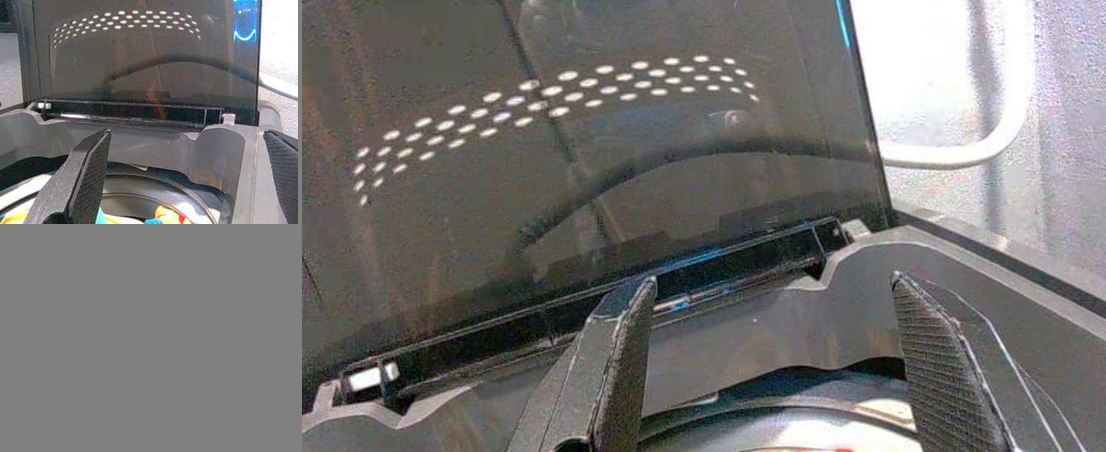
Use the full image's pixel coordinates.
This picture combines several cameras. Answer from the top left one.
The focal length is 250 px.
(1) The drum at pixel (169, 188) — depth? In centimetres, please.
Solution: Approximately 44.5 cm
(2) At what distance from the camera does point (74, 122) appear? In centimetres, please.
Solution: Approximately 45.1 cm
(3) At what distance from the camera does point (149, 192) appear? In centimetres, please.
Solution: Approximately 47.8 cm
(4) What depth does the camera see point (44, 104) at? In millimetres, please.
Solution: Approximately 480 mm
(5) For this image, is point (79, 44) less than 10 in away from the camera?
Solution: No
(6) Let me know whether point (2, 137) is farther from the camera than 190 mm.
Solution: Yes
